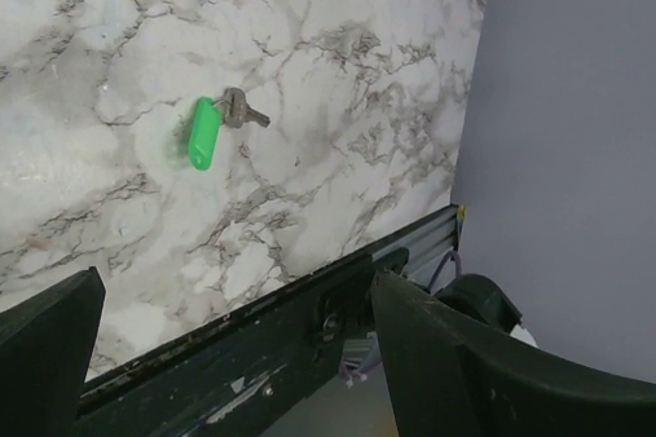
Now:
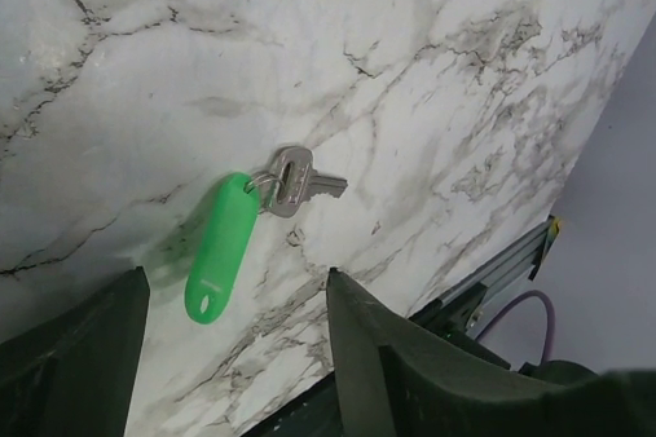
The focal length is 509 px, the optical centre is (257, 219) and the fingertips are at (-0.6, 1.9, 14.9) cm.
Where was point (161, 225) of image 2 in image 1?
[172, 118]
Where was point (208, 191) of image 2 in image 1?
[193, 105]
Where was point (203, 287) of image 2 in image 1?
[197, 150]
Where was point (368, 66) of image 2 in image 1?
[267, 48]
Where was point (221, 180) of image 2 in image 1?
[199, 99]
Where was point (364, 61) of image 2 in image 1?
[264, 45]
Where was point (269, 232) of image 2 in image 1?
[228, 140]
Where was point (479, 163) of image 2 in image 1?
[365, 132]
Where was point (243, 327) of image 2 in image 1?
[222, 209]
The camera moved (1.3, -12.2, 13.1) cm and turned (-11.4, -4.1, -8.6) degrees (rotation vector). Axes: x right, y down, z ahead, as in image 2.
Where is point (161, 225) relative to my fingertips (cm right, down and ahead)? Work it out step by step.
In image 1: (172, 118)
Lens distortion: small
With the camera's turn undone = (172, 118) rotated by (11.4, 4.1, 8.6) degrees = (230, -1)
Disparity in y = -1 − 225 = -226 px
Pixels from centre = -1 − 219 = -220 px
Depth = (focal length × move down − pixels from centre × move ahead) ÷ disparity = (509 × (-12.2) − (-220) × 13.1) ÷ (-226) = (-6209.8 − (-2882)) ÷ (-226) = -3327.8 ÷ (-226) = 14.7 cm
Right of the camera = (x − centre x) × depth ÷ focal length = (161 − 257) × 14.7 ÷ 509 = -2.8 cm
Down from the camera = (y − centre y) × depth ÷ focal length = (225 − 219) × 14.7 ÷ 509 = 0.2 cm
Offset = (right, down, depth) − fingertips = (-2.8, 0.2, 14.7) − (-0.6, 1.9, 14.9) = (-2.2, -1.7, -0.2) cm
If I closed now, would that point be between the fingertips? maybe
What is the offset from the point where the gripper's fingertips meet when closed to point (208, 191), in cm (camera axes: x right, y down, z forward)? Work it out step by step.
In image 1: (193, 105)
Lens distortion: small
With the camera's turn undone = (193, 105) rotated by (11.4, 4.1, 8.6) degrees = (253, -13)
Disparity in y = -13 − 191 = -204 px
Pixels from centre = -13 − 219 = -232 px
Depth = (focal length × move down − pixels from centre × move ahead) ÷ disparity = (509 × (-12.2) − (-232) × 13.1) ÷ (-204) = (-6209.8 − (-3039.2)) ÷ (-204) = -3170.6 ÷ (-204) = 15.5 cm
Right of the camera = (x − centre x) × depth ÷ focal length = (208 − 257) × 15.5 ÷ 509 = -1.5 cm
Down from the camera = (y − centre y) × depth ÷ focal length = (191 − 219) × 15.5 ÷ 509 = -0.9 cm
Offset = (right, down, depth) − fingertips = (-1.5, -0.9, 15.5) − (-0.6, 1.9, 14.9) = (-0.9, -2.8, 0.6) cm
If I closed now, would that point be between the fingertips? no
